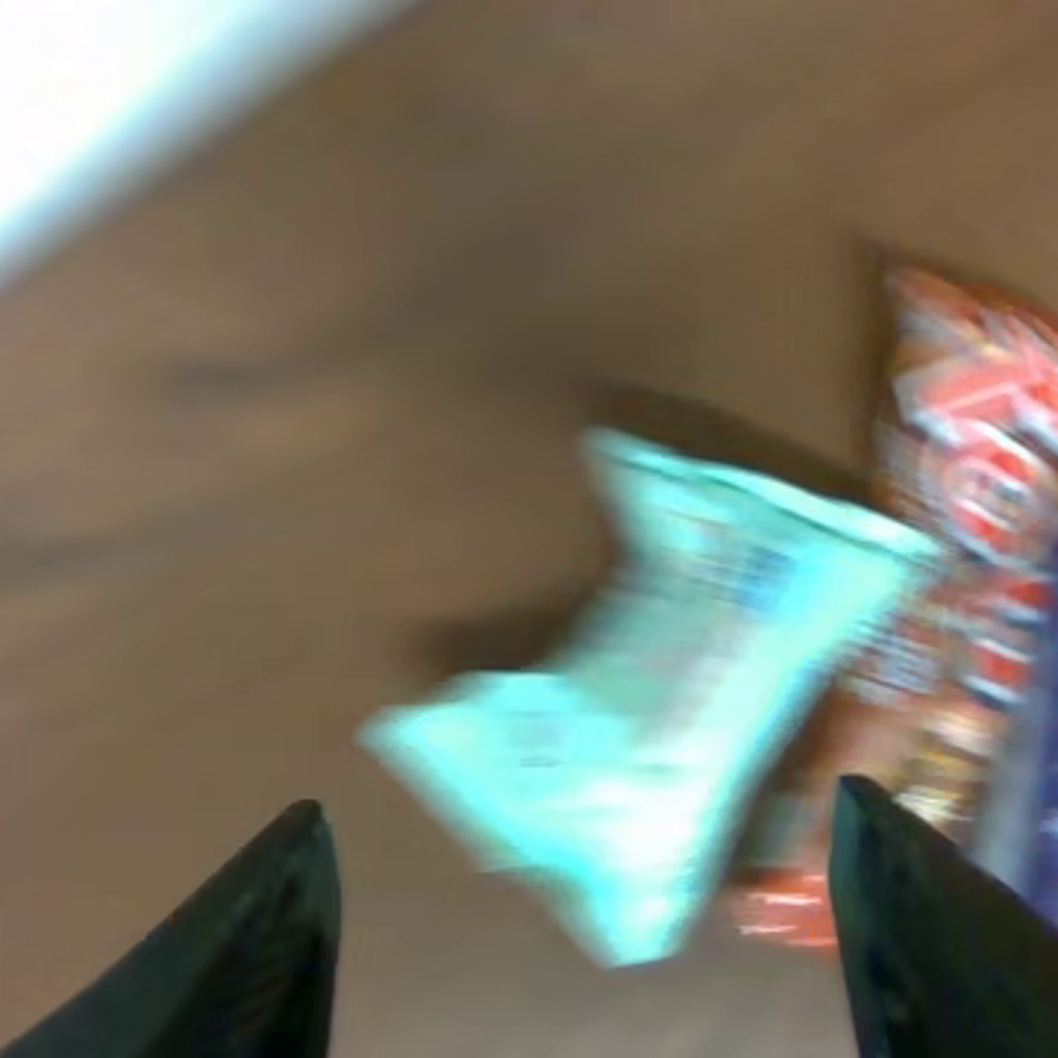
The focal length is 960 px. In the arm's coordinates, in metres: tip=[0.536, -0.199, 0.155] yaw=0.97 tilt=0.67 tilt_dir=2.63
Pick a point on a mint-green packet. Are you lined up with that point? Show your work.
Mint-green packet: pixel (589, 759)
Going straight down, the gripper lands at: (597, 807)
Gap right in the image ≈ -0.002 m
Gap up in the image ≈ 0.011 m
Image right, in the arm's axes = (cos(yaw), sin(yaw)) = (cos(0.97), sin(0.97)) = (0.565, 0.825)
Image up, in the arm's axes = (-sin(yaw), cos(yaw)) = (-0.825, 0.565)
Move = gap right * image right + gap up * image up = -0.002 * (0.565, 0.825) + 0.011 * (-0.825, 0.565) = (-0.010, 0.005) m
New position = tip + move = (0.536, -0.199) + (-0.010, 0.005) = (0.526, -0.194) m
Distance to move = sqrt((-0.010)^2 + 0.005^2) = 0.011 m
Lined up (within 0.02 m)? 0.011 < 0.02, so yes
